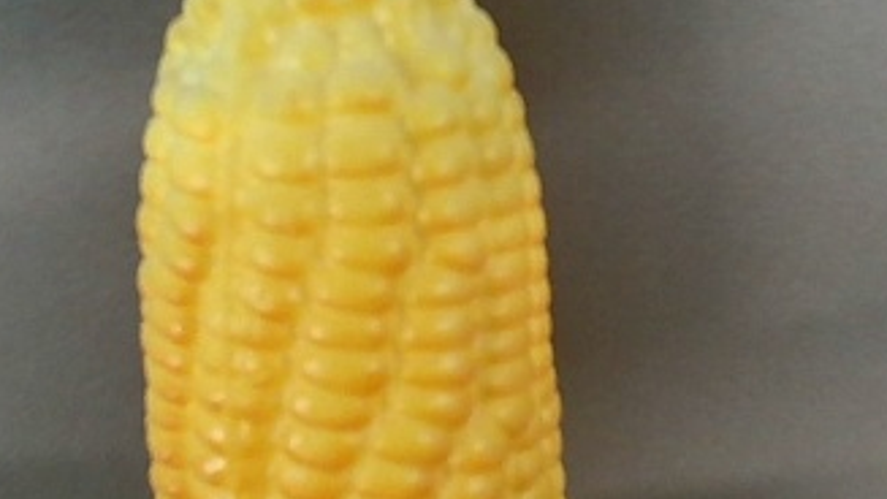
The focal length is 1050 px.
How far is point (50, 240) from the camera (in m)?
0.138
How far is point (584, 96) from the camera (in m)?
0.131
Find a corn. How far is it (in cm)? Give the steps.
Pixel: (353, 405)
Edges: (139, 285), (543, 256)
Span in the image = sqrt((543 - 139)^2 + (285 - 256)^2) = 405 px
Real span: about 4.0 cm
Depth = focal length * real span / span in the image = 1050 * 4.0 / 405 = 10.4 cm
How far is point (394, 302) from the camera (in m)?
0.097
